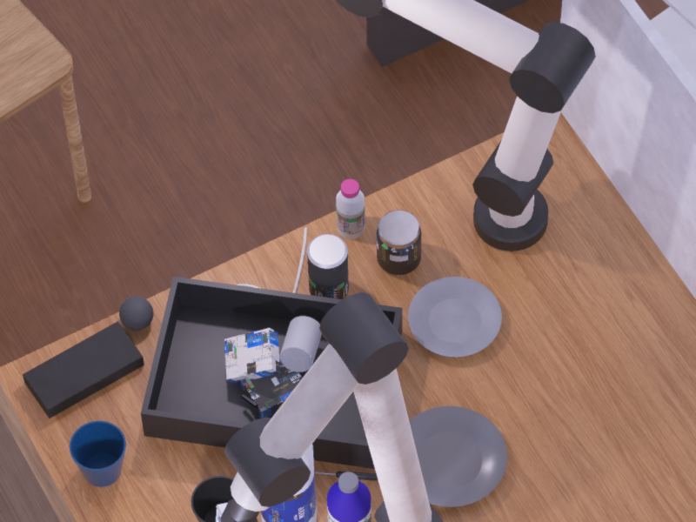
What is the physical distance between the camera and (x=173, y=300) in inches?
183.86

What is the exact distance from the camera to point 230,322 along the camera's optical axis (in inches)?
186.13

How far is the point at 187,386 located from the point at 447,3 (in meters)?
0.765

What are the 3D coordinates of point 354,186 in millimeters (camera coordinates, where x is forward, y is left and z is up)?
(4721, -11, 123)

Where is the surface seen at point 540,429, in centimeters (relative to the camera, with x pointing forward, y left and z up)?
(461.5, -31.1, -27.1)

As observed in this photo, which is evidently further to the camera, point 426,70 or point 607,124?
point 426,70

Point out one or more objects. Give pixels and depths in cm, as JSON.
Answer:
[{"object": "cup", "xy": [98, 451], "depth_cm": 459.8}, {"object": "bottle", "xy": [351, 210], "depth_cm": 474.0}]

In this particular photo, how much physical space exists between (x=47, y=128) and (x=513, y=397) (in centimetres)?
167.6

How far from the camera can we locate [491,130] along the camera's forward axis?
234.40 inches

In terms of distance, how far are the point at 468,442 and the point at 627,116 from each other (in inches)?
23.32

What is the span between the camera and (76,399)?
4643 mm

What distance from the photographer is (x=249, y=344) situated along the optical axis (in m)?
4.629

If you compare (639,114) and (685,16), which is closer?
(639,114)

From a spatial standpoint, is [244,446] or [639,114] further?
[639,114]

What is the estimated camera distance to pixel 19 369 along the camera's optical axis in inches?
184.64

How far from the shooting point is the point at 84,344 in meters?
4.679

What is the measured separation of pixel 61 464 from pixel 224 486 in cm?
28.2

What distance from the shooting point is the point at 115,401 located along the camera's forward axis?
4655 millimetres
